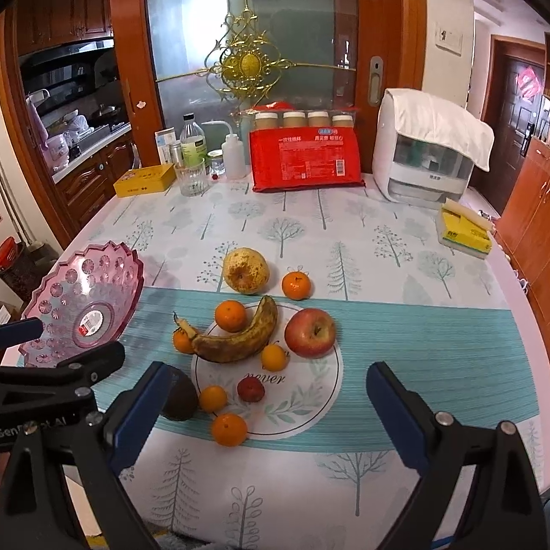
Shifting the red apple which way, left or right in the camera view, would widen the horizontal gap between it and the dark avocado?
right
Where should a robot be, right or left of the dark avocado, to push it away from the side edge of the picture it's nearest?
left
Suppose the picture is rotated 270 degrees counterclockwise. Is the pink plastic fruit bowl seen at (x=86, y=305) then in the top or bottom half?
top
